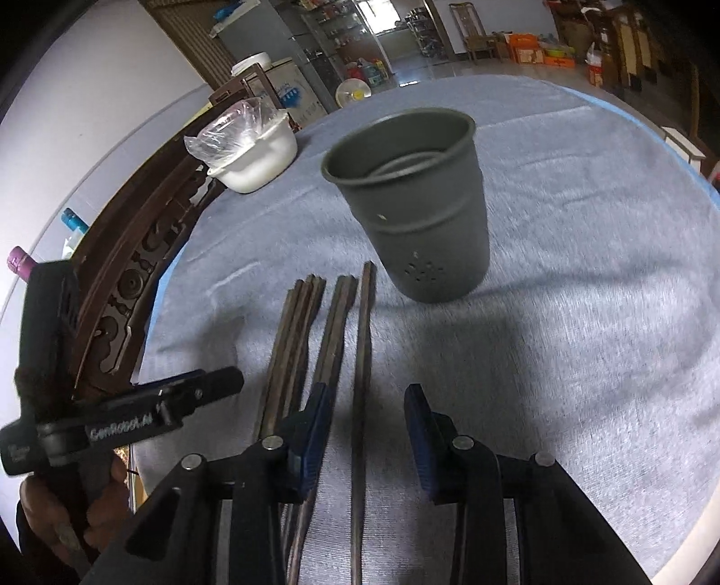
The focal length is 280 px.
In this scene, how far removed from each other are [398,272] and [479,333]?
6.1cm

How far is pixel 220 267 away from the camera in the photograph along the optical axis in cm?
33.6

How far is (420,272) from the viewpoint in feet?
0.49

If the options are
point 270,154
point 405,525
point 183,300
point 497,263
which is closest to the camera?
point 405,525

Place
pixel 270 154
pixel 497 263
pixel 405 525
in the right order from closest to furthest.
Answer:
pixel 405 525
pixel 497 263
pixel 270 154

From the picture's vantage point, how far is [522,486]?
0.06 meters

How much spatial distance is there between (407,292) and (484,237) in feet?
0.20

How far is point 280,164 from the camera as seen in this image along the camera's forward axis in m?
0.41

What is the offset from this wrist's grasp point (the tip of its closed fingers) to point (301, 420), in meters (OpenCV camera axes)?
(-0.023, 0.001, -0.037)

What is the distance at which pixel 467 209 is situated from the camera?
120 millimetres

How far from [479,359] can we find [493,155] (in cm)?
22.3

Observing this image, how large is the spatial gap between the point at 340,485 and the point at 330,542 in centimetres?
4.0

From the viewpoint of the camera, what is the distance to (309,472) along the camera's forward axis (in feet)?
0.24

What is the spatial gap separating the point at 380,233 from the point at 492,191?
0.14 meters

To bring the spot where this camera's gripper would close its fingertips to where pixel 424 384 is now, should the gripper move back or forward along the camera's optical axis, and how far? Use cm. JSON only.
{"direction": "forward", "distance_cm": 2.4}

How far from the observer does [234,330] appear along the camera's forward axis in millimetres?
252

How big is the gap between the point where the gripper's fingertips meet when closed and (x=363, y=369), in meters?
0.04

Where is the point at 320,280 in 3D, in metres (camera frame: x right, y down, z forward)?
(-0.036, -0.030, 0.227)

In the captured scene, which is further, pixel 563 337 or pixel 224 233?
pixel 224 233

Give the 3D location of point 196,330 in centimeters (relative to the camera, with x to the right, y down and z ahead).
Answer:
(-19.9, 1.6, 28.7)

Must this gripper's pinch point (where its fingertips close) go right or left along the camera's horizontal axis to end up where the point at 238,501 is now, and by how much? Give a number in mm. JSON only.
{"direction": "left", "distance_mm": 33}

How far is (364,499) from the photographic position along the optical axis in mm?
132

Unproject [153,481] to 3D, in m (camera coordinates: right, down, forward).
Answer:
(-0.230, 0.180, 0.195)

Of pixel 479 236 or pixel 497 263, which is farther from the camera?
pixel 497 263

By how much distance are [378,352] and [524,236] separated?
0.443 feet

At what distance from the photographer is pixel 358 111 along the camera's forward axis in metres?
0.47

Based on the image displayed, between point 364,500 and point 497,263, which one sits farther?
point 497,263
